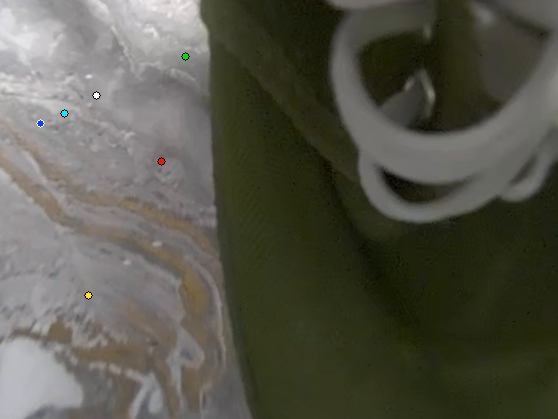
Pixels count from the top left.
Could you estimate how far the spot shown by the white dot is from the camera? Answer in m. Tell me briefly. About 0.135m from the camera.
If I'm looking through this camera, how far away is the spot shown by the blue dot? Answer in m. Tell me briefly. 0.135m from the camera.
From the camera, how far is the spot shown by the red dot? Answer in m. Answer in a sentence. I'd estimate 0.135m.
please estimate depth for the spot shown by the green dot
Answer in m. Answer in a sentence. That's 0.136m.
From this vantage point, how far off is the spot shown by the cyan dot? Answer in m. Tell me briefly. Close to 0.135m.
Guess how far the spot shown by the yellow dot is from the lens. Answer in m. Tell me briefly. 0.134m from the camera.
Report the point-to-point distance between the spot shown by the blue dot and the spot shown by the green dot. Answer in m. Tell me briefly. approx 0.038m
